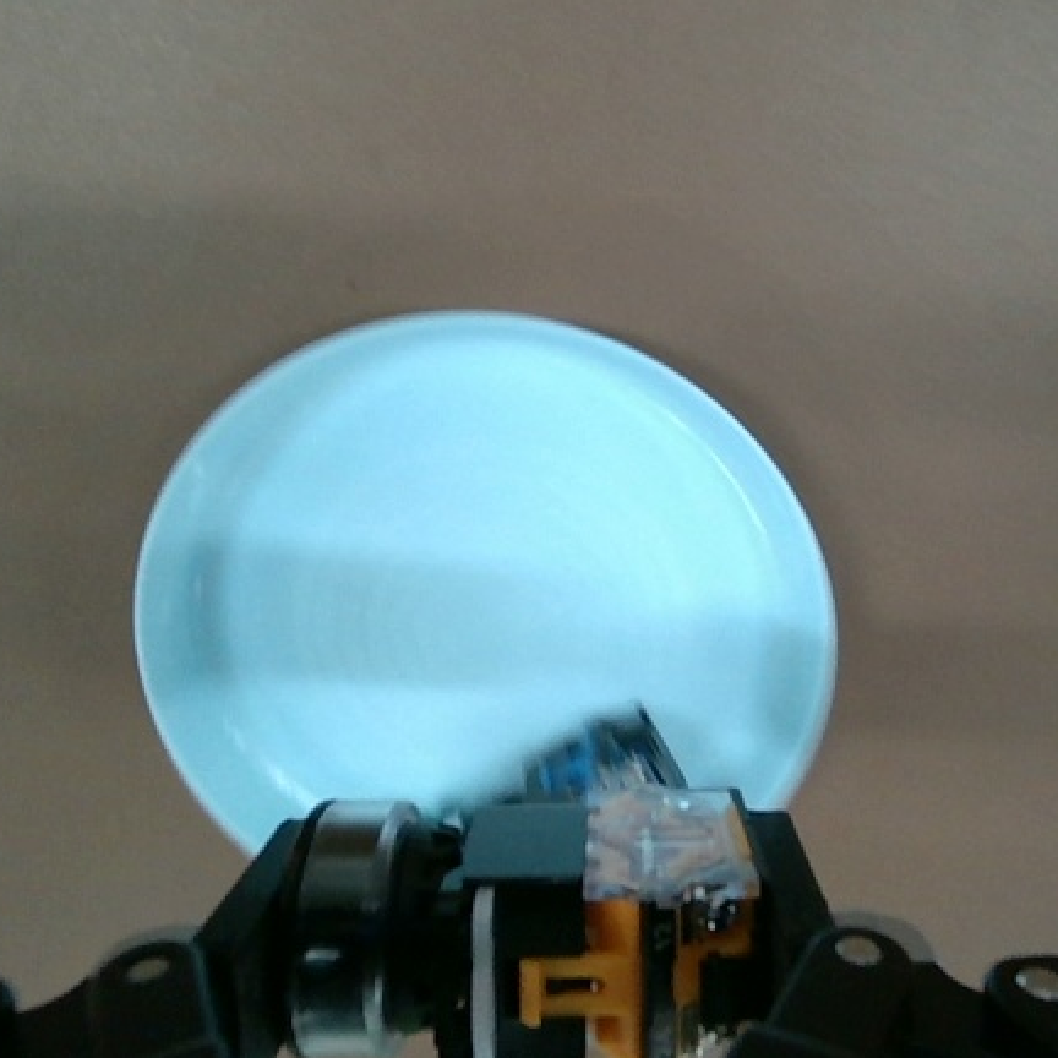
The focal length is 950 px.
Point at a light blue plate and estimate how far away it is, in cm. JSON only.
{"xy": [461, 535], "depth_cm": 25.9}
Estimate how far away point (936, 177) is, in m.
0.232
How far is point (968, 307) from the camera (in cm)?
24.2
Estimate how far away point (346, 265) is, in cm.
23.9
